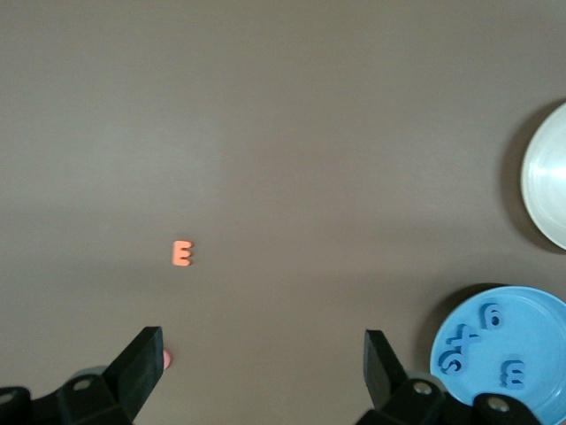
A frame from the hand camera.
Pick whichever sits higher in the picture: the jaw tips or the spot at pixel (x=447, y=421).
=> the jaw tips
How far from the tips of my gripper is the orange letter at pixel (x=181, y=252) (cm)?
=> 29.8
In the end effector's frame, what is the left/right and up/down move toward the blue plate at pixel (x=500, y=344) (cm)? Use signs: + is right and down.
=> (28.8, 12.8)
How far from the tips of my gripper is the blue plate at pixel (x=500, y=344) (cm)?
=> 41.3
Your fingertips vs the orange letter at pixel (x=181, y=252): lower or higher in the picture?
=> lower
